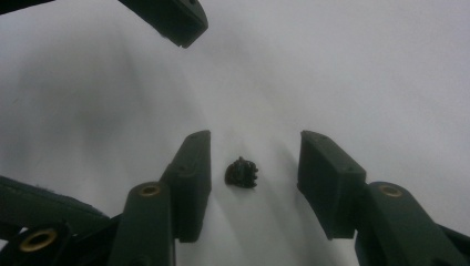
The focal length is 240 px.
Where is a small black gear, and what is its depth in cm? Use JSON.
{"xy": [242, 172], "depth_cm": 11.9}
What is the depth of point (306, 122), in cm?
13.5
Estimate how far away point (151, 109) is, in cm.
15.0
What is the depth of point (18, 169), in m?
0.136
